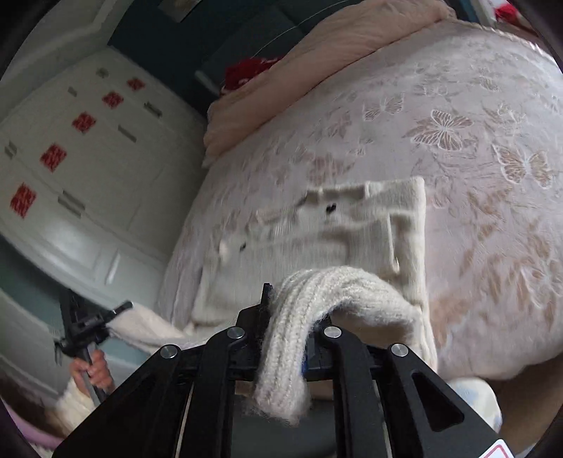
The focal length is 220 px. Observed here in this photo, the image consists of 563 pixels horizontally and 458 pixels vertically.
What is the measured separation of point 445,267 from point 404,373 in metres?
0.201

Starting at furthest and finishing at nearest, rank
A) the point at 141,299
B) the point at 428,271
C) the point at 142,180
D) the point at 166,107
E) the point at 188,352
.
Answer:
the point at 166,107 → the point at 142,180 → the point at 141,299 → the point at 428,271 → the point at 188,352

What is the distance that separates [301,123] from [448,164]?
1.716ft

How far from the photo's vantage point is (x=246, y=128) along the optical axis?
3.197ft

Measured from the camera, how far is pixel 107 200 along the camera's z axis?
1.043m

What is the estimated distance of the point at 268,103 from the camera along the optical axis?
0.873m

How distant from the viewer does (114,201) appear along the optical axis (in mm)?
1082

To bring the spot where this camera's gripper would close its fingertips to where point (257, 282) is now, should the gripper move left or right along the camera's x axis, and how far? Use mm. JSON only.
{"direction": "left", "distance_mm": 49}

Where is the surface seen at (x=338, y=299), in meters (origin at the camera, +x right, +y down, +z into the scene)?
(0.026, 0.030, 0.098)

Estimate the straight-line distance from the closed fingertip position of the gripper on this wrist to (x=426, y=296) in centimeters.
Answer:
16.4

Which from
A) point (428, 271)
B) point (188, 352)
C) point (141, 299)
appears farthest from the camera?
point (141, 299)

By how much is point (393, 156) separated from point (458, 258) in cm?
21.8

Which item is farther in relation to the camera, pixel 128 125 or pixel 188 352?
pixel 128 125

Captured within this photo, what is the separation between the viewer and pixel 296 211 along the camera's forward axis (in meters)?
0.418

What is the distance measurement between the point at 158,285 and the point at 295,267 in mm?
1200

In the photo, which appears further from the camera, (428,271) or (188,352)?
(428,271)

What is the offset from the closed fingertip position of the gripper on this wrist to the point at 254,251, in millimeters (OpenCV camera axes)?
(-59, -6, 316)

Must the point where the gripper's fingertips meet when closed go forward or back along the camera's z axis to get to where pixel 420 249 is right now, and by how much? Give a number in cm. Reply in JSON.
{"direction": "forward", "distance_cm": 8.0}

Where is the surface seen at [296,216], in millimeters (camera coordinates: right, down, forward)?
(26, -36, 409)

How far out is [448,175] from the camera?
236 mm

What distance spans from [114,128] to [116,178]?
455 millimetres

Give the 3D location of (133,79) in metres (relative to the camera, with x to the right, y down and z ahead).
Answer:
(-1.423, -1.485, 1.261)

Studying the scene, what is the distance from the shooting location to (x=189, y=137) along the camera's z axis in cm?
167.8

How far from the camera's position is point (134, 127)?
4.174 feet

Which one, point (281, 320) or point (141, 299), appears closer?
point (281, 320)

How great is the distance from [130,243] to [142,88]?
1.485 meters

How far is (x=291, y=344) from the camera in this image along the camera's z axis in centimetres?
7.3
